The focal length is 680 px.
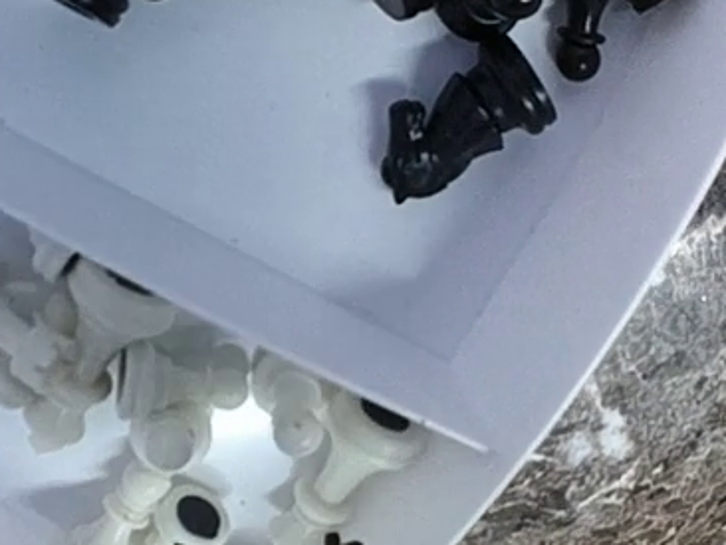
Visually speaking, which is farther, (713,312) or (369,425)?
(713,312)

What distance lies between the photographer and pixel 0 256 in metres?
0.113

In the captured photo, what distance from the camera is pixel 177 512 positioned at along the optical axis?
0.128 m

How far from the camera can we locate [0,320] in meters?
0.106

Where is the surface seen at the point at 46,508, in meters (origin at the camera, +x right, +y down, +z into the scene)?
(-0.068, 0.054, 0.135)

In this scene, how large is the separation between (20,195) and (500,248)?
0.085m

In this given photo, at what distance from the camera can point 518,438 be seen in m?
0.103

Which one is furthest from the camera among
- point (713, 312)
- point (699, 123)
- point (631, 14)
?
point (713, 312)

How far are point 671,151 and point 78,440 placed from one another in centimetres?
11.7

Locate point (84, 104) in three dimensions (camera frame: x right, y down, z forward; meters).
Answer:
(-0.047, -0.029, 0.107)

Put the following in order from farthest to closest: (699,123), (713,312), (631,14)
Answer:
(713,312), (631,14), (699,123)

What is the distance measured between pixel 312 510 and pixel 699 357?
9.3cm

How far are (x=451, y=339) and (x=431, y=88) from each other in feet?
0.157

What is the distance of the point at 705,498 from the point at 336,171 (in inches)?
5.29

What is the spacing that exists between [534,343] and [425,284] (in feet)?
0.083

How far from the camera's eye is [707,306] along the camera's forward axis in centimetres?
14.2

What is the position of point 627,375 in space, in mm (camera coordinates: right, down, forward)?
(60, 23, 145)

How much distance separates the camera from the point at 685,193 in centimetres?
9.2

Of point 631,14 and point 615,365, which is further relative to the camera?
point 615,365

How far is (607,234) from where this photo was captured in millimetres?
105

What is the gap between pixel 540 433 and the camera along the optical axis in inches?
3.91

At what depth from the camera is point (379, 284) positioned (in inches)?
4.97

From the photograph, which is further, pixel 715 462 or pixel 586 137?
pixel 715 462
